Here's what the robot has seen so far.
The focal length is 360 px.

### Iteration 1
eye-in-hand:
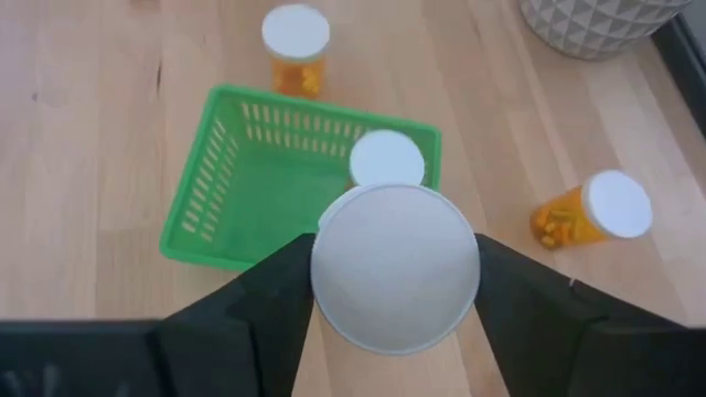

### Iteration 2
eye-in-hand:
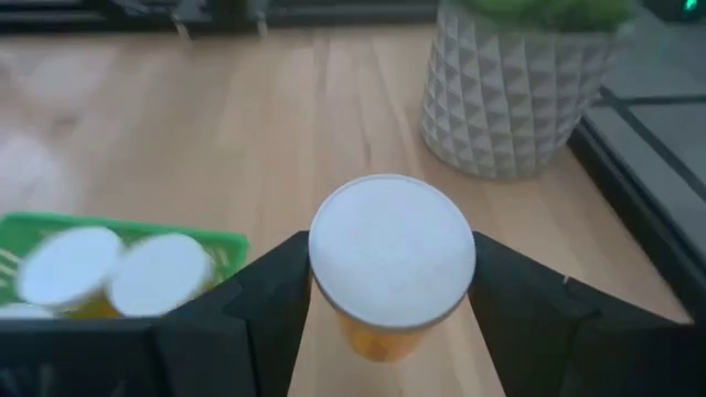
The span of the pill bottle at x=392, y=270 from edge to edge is 4cm.
